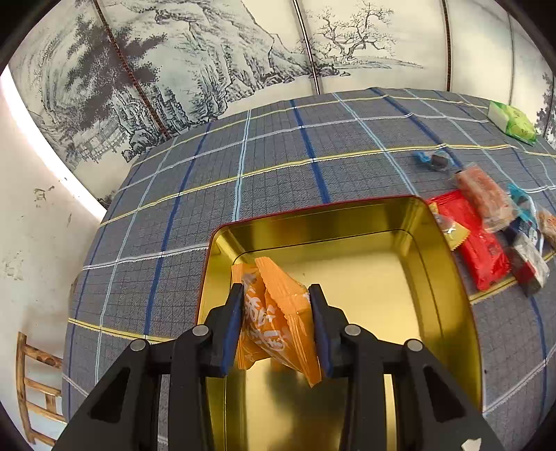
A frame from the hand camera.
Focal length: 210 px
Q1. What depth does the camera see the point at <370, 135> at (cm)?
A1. 28.4

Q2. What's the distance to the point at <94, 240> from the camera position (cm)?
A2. 33.1

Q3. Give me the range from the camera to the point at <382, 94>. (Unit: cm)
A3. 37.3

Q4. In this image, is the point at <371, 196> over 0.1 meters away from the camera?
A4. Yes.

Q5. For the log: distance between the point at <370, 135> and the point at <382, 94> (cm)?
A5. 22.1

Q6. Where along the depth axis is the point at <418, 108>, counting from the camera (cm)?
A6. 31.6

